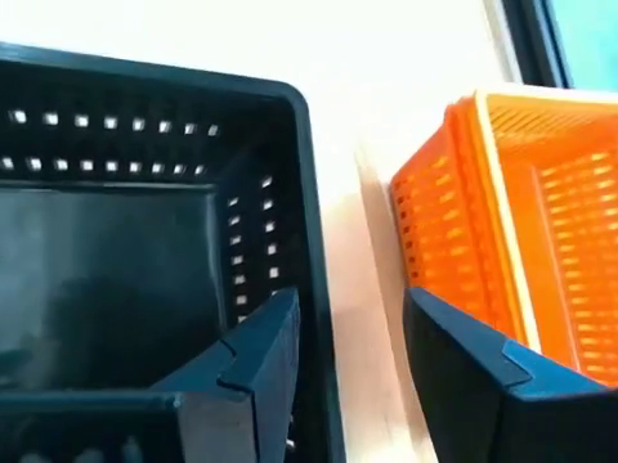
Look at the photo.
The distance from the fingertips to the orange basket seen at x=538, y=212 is 6.7 inches.
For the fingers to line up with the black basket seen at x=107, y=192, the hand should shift 3.4 inches left.
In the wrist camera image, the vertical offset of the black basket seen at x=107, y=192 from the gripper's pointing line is 0.7 inches up.
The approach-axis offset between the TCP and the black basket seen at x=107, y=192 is 2.0 inches.
